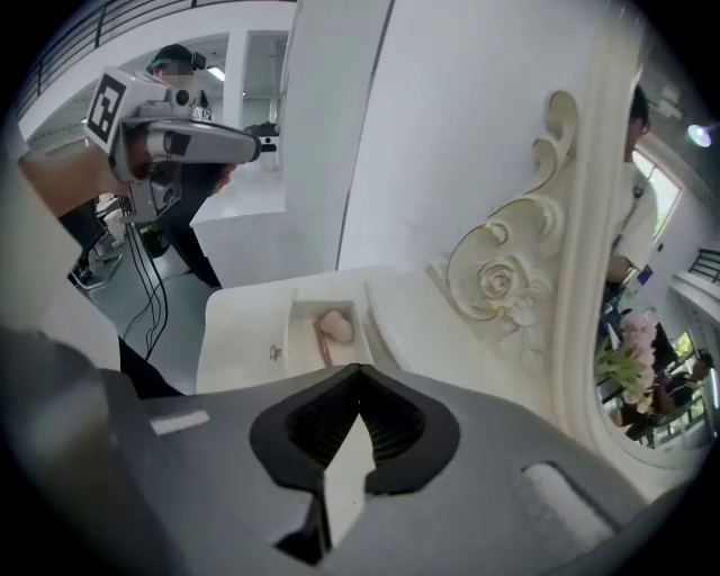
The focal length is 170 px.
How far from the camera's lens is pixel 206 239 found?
0.512 m

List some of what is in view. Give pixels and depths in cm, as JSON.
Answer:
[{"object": "slim stick", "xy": [322, 349], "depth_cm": 26.5}, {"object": "drawer", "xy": [296, 336], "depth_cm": 26.8}, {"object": "pink puff", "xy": [334, 327], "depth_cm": 26.5}]

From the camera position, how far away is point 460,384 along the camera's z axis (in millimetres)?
181

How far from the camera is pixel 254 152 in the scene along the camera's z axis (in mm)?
115

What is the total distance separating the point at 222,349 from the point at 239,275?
22.98 inches

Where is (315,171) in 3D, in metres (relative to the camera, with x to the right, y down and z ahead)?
(-0.159, -0.396, 0.525)

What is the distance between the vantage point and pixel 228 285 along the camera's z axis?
0.701 metres

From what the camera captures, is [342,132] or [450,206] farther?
[342,132]

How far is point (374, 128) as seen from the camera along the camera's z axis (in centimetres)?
40.9

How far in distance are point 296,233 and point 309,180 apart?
222 mm

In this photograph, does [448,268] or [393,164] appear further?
[393,164]

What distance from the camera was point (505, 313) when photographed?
0.182m

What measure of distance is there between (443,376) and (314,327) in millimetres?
212

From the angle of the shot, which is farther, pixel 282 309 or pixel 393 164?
pixel 393 164

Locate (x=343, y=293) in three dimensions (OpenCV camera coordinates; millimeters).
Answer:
(-37, 20, 367)

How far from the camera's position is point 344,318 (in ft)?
0.945

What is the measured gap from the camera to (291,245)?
2.304 feet

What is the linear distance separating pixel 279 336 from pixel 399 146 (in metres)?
0.495
